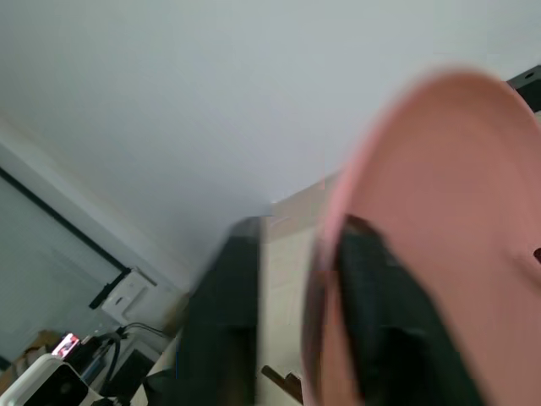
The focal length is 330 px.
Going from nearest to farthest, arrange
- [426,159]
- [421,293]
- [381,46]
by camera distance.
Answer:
[421,293] → [426,159] → [381,46]

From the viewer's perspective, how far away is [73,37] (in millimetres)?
933

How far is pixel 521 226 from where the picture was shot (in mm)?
166

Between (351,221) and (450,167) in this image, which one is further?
(450,167)

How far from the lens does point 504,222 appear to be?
16.2 cm

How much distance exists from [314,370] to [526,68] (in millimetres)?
606

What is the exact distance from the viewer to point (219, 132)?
0.915 m

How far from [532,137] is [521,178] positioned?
0.068 feet

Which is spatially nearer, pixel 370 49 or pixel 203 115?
pixel 370 49

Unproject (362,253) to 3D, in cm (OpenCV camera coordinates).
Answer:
(2.2, 1.1, 7.5)

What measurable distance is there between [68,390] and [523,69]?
68.3cm

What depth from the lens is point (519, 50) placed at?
0.481 metres

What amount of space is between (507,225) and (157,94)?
3.041ft

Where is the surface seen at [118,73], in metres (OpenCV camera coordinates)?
(-0.420, -0.370, 0.943)

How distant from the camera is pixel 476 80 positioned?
0.471 ft

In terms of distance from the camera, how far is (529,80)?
1.400 feet

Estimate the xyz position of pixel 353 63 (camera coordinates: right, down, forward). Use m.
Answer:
(0.162, -0.258, 0.612)

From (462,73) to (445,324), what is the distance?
11.8cm

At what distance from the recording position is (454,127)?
5.84 inches

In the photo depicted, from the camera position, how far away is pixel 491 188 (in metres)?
0.161

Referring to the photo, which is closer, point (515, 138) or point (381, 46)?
point (515, 138)

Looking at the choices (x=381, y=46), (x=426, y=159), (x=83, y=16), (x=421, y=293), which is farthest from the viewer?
(x=83, y=16)

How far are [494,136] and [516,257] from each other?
0.060 meters
